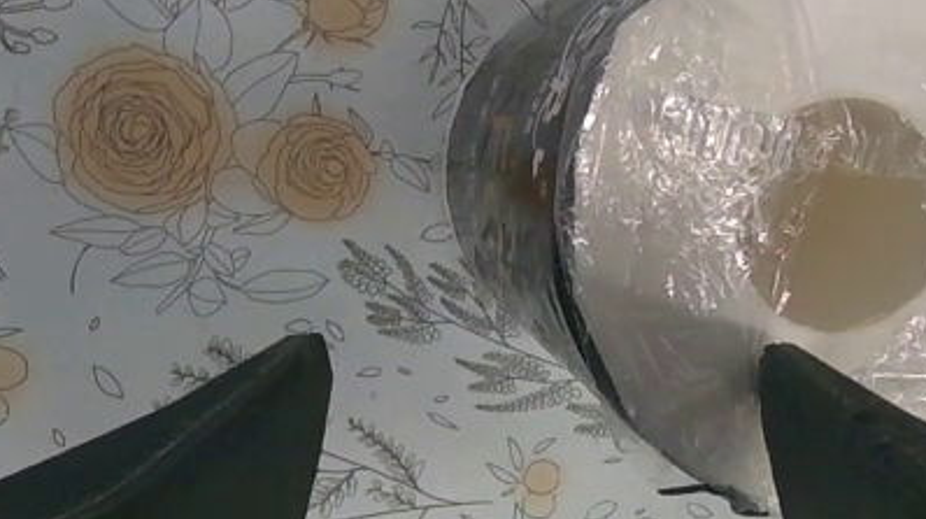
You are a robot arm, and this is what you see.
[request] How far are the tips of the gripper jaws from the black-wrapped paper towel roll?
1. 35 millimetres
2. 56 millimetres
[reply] 2.
